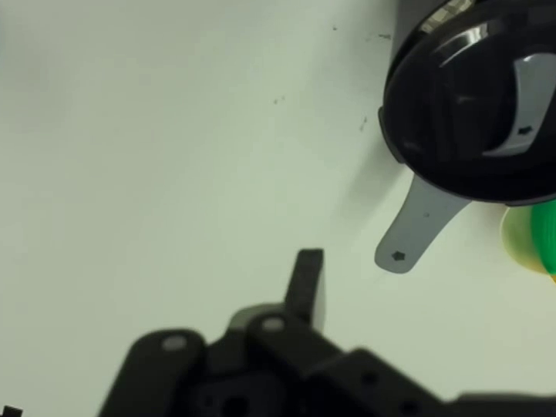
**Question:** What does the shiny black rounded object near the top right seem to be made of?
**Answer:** Glossy plastic, by the look of it

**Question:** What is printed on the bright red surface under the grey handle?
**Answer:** The surface is pale, not red

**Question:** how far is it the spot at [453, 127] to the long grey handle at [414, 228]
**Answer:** about 3 in

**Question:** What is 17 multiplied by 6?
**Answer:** 102

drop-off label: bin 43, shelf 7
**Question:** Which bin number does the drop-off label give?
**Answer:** Bin 43

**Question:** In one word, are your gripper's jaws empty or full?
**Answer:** Empty

